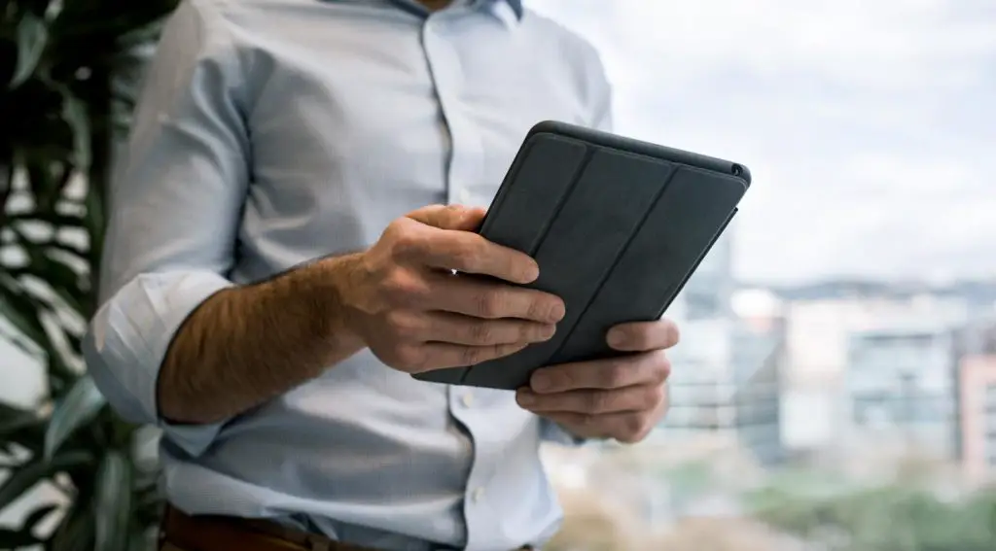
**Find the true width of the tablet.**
approx. 14.5 centimetres

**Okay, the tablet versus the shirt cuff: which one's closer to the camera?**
the tablet

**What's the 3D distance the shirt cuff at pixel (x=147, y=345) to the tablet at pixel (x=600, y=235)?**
approx. 40.0 centimetres

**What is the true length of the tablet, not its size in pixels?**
approx. 22.4 centimetres

